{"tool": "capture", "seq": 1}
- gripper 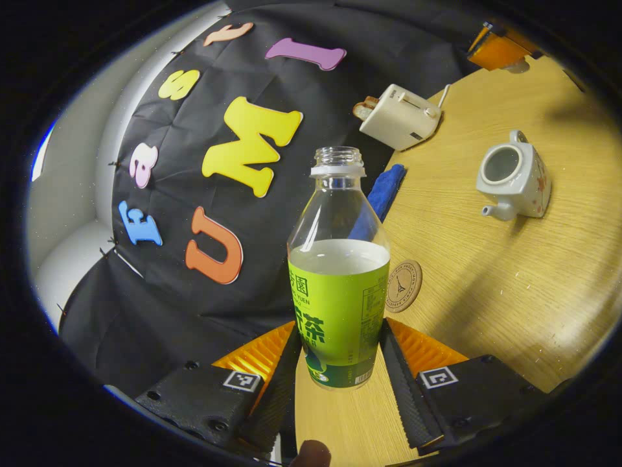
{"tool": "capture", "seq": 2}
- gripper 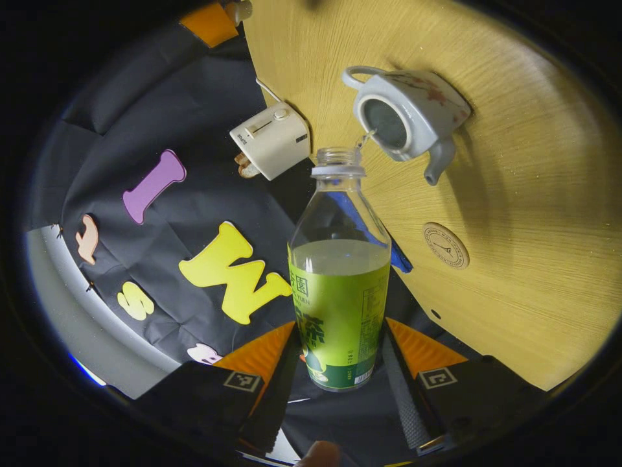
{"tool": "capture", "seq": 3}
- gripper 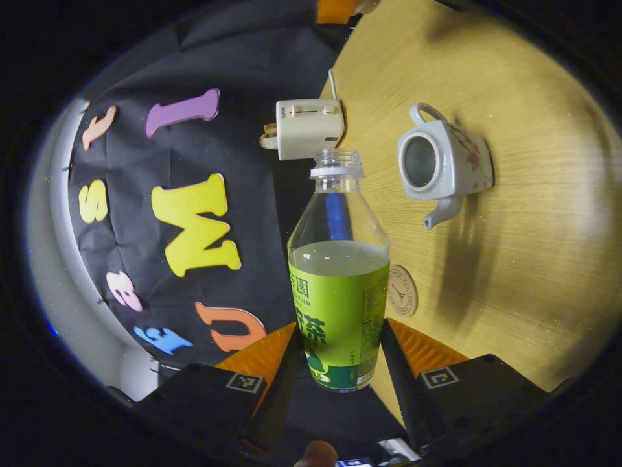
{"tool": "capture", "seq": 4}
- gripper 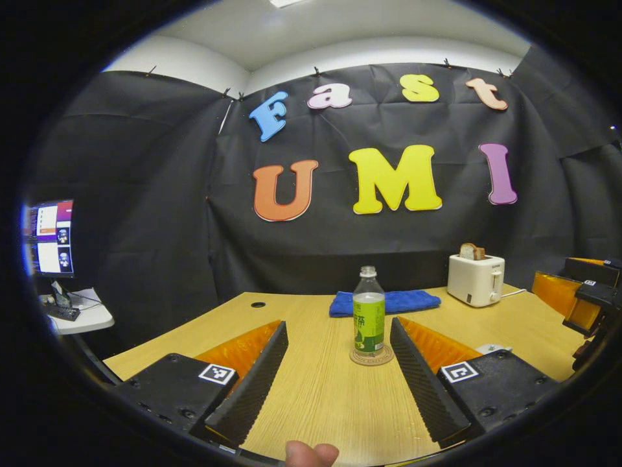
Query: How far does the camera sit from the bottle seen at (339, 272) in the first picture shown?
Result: ~3.7 inches
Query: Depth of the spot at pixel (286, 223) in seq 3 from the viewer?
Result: ~24.4 inches
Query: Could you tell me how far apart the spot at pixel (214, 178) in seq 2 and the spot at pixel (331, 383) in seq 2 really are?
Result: ~26.4 inches
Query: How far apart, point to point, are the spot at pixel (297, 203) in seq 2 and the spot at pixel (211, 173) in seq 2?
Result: ~12.1 inches
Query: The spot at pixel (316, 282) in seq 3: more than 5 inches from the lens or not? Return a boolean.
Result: false
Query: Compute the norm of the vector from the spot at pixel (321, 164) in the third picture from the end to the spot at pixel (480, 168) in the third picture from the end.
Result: ~5.3 inches
